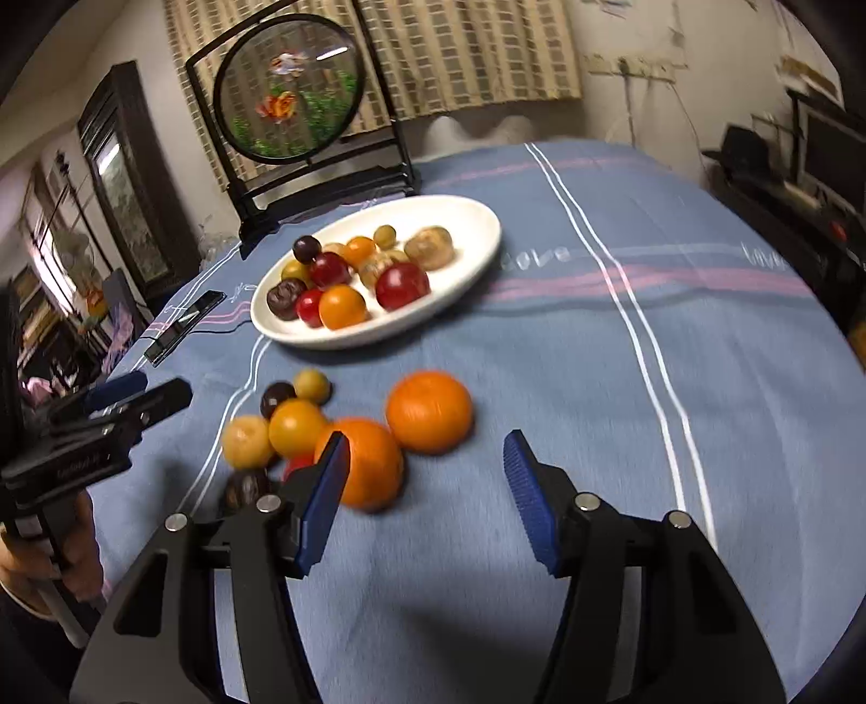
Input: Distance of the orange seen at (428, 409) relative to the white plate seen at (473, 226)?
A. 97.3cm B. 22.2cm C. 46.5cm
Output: B.
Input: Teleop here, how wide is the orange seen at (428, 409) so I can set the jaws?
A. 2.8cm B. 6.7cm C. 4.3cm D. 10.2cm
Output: C.
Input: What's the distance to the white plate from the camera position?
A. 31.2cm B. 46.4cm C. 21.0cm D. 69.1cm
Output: A.
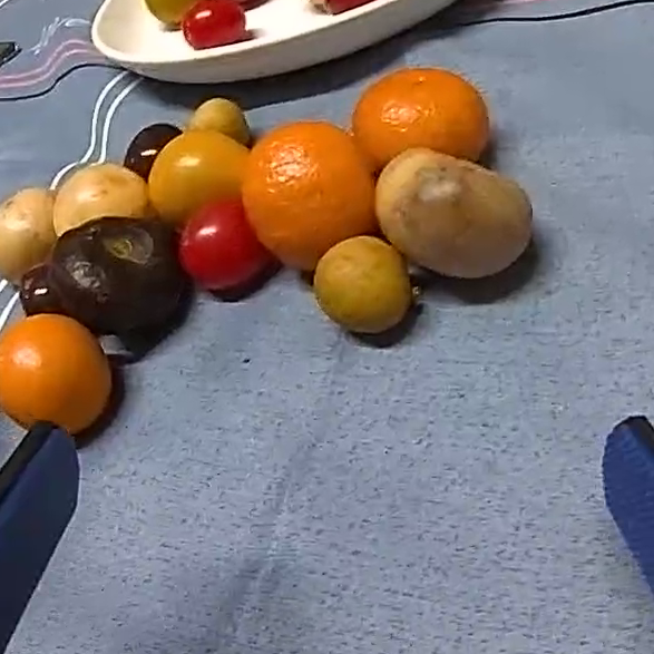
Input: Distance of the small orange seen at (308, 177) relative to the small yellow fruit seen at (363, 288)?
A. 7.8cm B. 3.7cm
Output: B.
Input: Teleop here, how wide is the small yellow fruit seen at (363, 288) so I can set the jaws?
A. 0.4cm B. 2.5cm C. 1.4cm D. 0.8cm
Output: B.
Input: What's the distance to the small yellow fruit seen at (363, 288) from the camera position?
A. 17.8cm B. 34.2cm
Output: A.
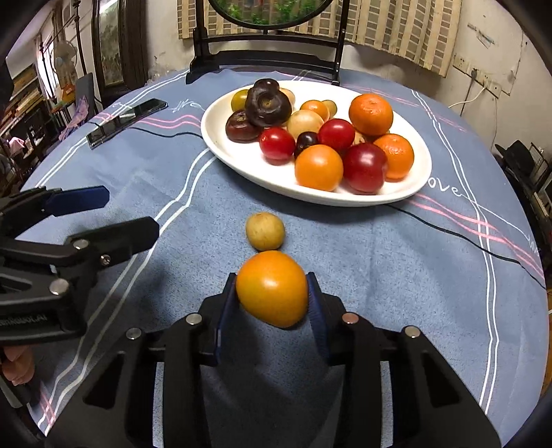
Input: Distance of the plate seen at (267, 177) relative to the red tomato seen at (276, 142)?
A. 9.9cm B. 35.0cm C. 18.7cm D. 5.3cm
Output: D.
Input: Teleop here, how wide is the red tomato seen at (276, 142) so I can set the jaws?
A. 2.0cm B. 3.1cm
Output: B.
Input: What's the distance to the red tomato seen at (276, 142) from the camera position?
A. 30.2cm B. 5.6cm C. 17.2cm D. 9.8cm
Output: C.
